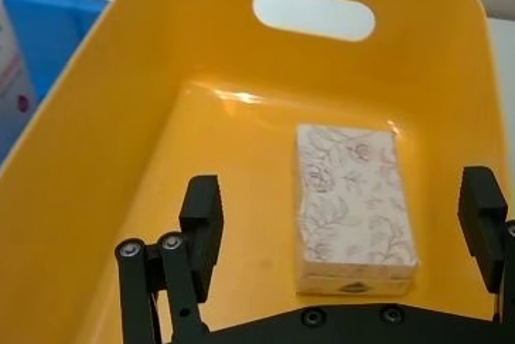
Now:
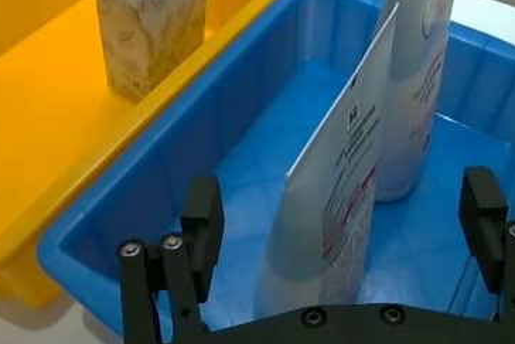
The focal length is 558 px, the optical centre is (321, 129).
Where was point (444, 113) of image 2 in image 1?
hidden
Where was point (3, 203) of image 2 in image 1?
out of view
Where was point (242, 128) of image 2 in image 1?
out of view
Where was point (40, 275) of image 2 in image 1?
out of view
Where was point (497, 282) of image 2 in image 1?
on the gripper
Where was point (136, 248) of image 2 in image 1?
on the gripper
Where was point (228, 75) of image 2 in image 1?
out of view
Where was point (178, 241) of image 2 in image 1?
on the gripper
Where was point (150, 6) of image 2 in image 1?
out of view
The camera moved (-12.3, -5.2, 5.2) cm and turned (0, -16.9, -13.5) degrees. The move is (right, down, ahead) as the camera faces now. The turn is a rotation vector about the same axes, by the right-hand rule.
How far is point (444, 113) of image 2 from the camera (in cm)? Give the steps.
Match in image 1: hidden, so can't triangulate
Estimated depth ≈ 38.9 cm
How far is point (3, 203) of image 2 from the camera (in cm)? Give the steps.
Match in image 1: out of view, so can't triangulate
Estimated depth ≈ 32.0 cm
